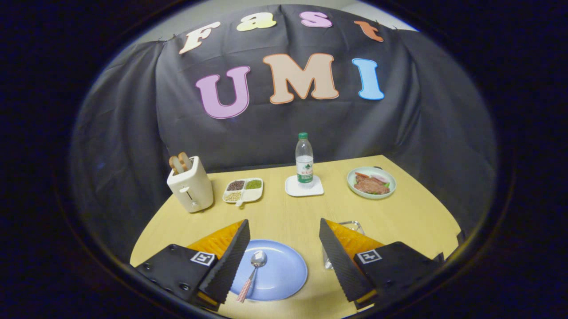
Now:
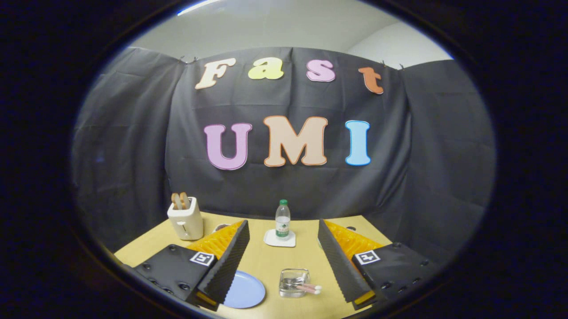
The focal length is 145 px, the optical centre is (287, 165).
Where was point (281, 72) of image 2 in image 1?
[273, 22]
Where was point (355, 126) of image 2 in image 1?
[362, 63]
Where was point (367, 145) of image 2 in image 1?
[378, 81]
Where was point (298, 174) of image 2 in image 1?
[310, 110]
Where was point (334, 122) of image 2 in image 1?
[340, 59]
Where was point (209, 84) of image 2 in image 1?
[195, 46]
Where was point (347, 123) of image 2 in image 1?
[353, 60]
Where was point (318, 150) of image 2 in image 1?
[328, 84]
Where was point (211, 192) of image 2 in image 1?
[215, 147]
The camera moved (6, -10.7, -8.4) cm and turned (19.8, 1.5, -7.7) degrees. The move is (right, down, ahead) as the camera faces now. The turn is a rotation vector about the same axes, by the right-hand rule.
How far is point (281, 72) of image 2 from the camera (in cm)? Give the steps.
Same point in image 1: (273, 22)
Lens distortion: too large to triangulate
Depth by eye: about 76.4 cm
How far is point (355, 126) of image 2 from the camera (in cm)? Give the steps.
Same point in image 1: (362, 63)
Lens distortion: too large to triangulate
Depth by eye: about 81.1 cm
